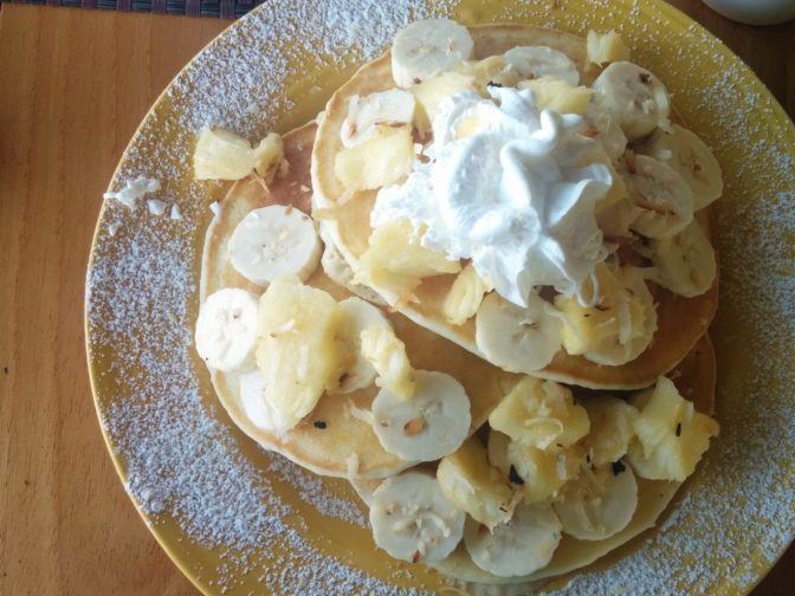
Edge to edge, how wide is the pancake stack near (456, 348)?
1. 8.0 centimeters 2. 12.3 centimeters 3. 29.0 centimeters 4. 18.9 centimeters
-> 4
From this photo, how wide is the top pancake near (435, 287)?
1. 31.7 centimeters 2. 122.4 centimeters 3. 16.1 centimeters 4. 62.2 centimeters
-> 3
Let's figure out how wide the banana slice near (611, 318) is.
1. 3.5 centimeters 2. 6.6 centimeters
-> 1
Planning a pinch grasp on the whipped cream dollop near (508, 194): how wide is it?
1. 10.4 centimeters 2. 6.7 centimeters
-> 2
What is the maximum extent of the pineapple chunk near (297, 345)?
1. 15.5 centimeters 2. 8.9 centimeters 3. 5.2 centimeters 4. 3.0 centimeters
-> 3
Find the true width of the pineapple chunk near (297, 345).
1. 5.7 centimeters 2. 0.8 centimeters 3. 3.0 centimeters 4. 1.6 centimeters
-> 3
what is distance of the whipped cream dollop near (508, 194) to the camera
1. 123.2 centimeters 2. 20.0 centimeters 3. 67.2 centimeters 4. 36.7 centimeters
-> 4
